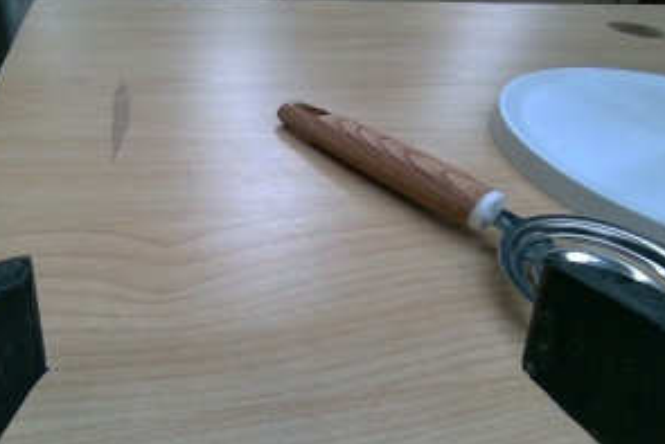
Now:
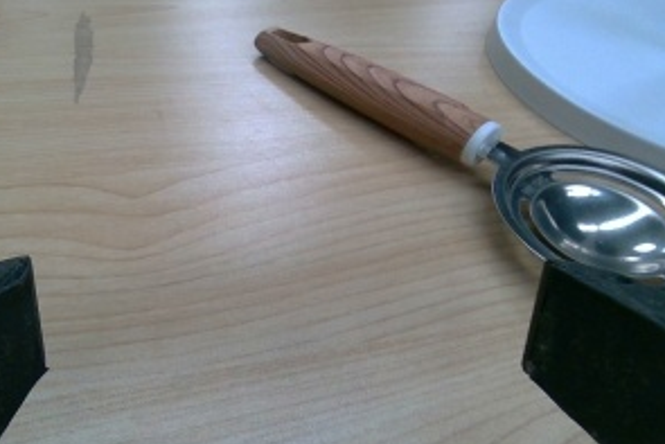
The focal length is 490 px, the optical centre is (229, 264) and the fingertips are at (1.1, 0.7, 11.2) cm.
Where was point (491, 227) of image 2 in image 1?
[498, 287]
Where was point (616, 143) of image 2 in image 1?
[612, 215]
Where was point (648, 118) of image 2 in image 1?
[641, 194]
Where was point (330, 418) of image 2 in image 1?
out of view
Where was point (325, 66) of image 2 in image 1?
[342, 136]
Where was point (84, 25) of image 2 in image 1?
[122, 92]
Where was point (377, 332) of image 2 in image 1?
[391, 379]
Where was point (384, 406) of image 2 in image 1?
out of view
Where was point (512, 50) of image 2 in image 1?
[514, 129]
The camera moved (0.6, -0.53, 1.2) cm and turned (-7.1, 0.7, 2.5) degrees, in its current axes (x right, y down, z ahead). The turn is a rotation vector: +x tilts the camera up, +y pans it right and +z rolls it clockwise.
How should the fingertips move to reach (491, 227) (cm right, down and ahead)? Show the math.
Same point in image 1: (498, 287)
Lens distortion: small
Corrected for the turn = (498, 287) rotated by (7.1, -0.7, -2.5) degrees = (491, 215)
Shift in y = 215 − 227 = -12 px
Pixels from centre = 215 − 264 = -49 px
Depth = (focal length × move down − pixels from centre × move ahead) / shift = (490 × (-0.53) − (-49) × 1.2) / (-12) = (-259.7 − (-58.8)) / (-12) = -200.9 / (-12) = 16.7 cm
Right of the camera = (x − centre x) × depth / focal length = (491 − 229) × 16.7 / 490 = 8.9 cm
Down from the camera = (y − centre y) × depth / focal length = (227 − 264) × 16.7 / 490 = -1.3 cm
From the fingertips = (right, down, depth) − fingertips = (8.9, -1.3, 16.7) − (1.1, 0.7, 11.2) = (7.8, -2.0, 5.5) cm
Between the fingers? no
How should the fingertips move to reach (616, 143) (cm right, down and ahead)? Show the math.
Same point in image 1: (612, 215)
Lens distortion: small
Corrected for the turn = (612, 215) rotated by (7.1, -0.7, -2.5) degrees = (607, 136)
Shift in x = 607 − 616 = -9 px, too small to triangulate
Depth ≈ 19.3 cm
Right of the camera ≈ 15.4 cm
Down from the camera ≈ -4.9 cm
From the fingertips = (right, down, depth) − fingertips = (15.4, -4.9, 19.3) − (1.1, 0.7, 11.2) = (14.3, -5.6, 8.1) cm
Between the fingers? no
